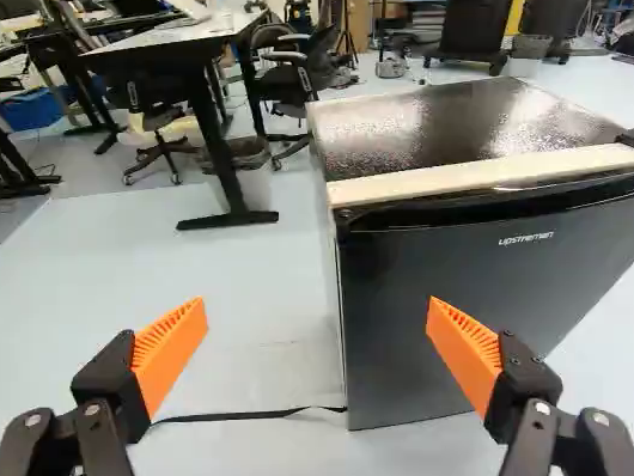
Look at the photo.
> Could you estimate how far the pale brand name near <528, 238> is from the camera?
0.348 metres
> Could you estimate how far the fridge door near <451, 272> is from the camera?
0.374 metres
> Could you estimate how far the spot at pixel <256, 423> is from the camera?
0.857 metres
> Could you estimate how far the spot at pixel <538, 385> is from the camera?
0.110 metres
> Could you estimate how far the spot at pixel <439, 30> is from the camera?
3.959 metres
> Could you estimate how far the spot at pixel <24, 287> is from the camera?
1.379 metres
